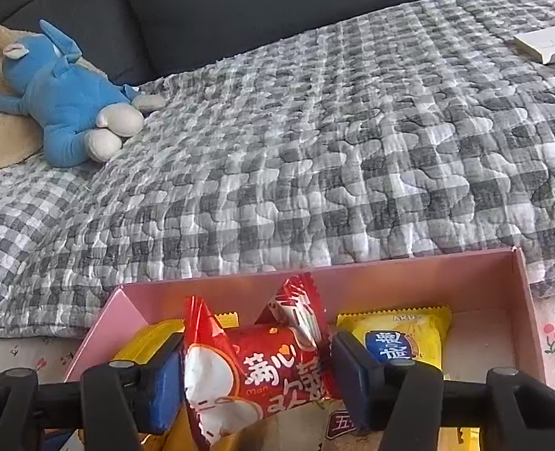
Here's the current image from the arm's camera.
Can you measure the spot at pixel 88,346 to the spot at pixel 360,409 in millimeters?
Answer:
219
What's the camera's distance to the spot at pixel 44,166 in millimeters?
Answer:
611
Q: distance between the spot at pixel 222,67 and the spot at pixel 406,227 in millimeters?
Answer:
452
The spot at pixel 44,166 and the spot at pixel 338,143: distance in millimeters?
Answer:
472
